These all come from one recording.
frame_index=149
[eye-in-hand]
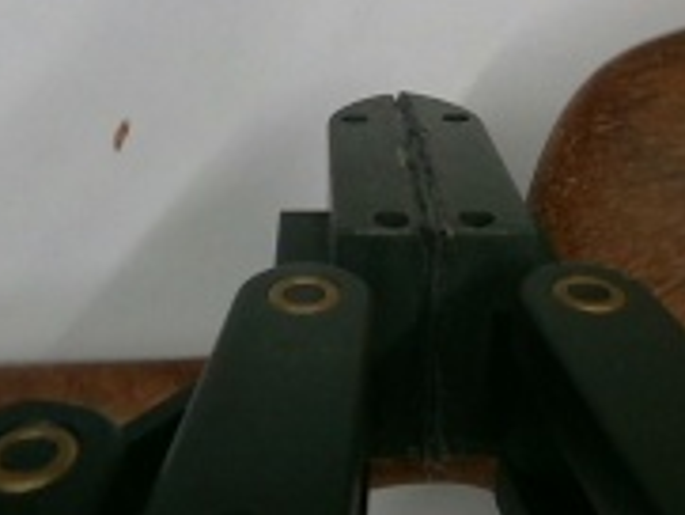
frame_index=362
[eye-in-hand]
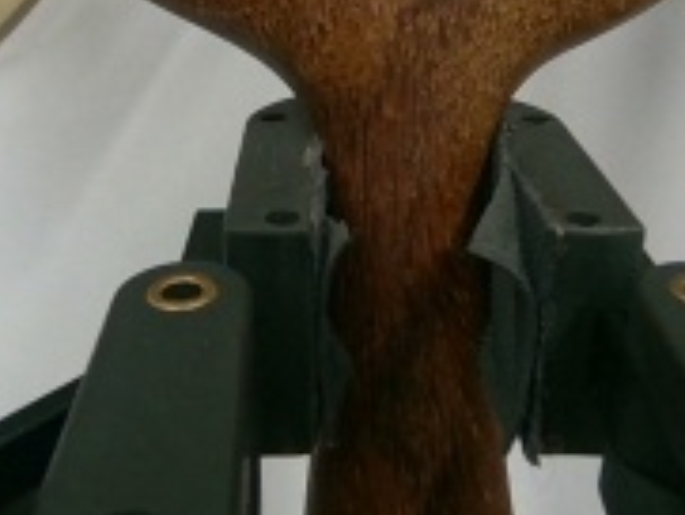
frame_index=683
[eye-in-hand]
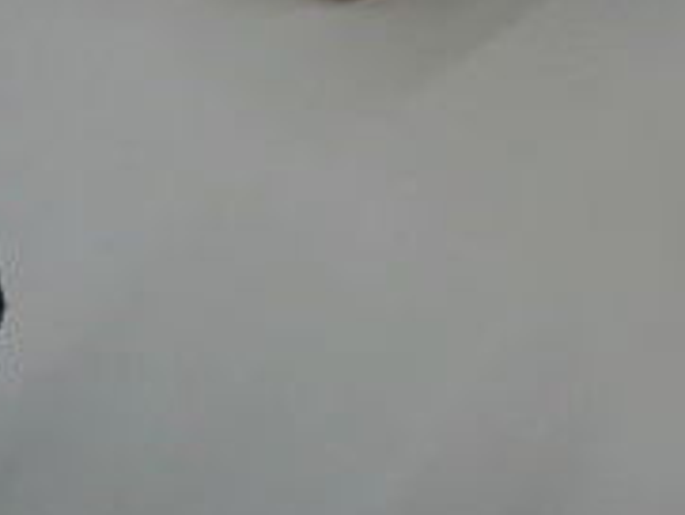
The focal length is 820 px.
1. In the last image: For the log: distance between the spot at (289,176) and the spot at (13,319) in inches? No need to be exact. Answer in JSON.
{"answer_in": 3}
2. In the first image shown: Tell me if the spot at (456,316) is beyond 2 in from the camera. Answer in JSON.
{"answer": true}
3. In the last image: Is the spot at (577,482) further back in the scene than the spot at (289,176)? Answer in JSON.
{"answer": false}
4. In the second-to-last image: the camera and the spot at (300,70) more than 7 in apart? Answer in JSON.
{"answer": false}
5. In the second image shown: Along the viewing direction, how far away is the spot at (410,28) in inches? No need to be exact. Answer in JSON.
{"answer_in": 4}
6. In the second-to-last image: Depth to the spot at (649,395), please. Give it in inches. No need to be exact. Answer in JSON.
{"answer_in": 3}
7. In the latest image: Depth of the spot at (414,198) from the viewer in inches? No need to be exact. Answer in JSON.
{"answer_in": 9}
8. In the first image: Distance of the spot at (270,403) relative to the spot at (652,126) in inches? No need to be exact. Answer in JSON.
{"answer_in": 3}
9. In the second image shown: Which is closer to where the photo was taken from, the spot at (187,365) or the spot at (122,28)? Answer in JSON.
{"answer": "spot at (187,365)"}
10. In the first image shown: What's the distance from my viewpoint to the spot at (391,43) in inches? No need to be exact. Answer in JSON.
{"answer_in": 5}
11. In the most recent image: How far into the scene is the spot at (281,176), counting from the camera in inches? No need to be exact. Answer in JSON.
{"answer_in": 9}
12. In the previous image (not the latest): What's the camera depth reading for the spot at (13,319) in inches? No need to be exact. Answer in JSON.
{"answer_in": 8}
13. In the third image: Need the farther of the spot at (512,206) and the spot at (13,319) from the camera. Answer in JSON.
{"answer": "spot at (512,206)"}
